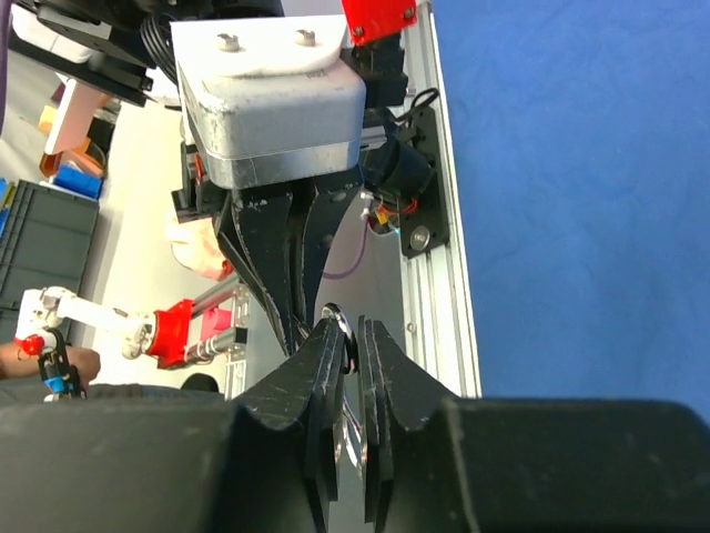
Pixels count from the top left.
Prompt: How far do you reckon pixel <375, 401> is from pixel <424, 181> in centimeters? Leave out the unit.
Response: 47.2

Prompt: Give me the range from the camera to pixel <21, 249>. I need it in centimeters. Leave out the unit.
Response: 190.4

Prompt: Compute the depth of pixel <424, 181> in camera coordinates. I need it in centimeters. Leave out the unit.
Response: 52.5

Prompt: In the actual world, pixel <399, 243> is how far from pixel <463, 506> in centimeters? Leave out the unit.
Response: 53.7

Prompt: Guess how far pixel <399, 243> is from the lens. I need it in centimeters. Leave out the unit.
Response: 56.1

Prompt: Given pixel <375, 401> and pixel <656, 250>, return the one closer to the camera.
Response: pixel <375, 401>

